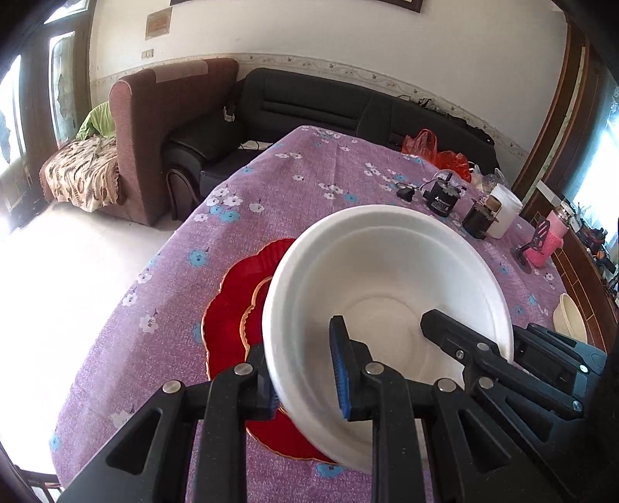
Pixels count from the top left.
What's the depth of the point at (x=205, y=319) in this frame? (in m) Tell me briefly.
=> The estimated depth of the point at (x=205, y=319) from the camera is 0.159 m.
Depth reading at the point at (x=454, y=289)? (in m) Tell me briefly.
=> Relative to the camera, the point at (x=454, y=289) sits at a depth of 0.128 m.
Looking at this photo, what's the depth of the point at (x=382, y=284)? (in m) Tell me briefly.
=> From the viewpoint of this photo, the point at (x=382, y=284) is 0.143 m away.
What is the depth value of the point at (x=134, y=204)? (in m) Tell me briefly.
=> Relative to the camera, the point at (x=134, y=204) sits at a depth of 1.084 m.
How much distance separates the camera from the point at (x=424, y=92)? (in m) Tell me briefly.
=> The distance between the lens and the point at (x=424, y=92) is 1.189 m.
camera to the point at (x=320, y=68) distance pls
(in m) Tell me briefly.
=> From the lens, the point at (x=320, y=68) is about 1.237 m away.
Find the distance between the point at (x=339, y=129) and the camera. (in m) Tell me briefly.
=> The z-distance from the camera to the point at (x=339, y=129) is 1.262 m.
